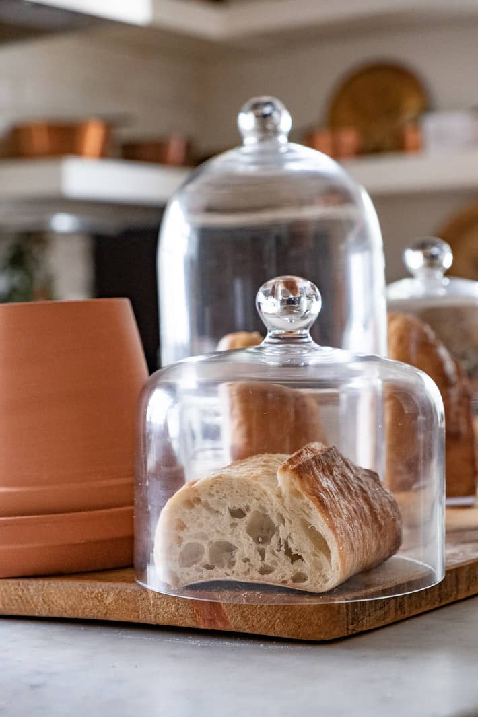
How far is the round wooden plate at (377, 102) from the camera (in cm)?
538.7
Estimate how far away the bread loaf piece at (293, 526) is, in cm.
115.1
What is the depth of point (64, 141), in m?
4.178
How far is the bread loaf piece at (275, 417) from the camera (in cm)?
120.9
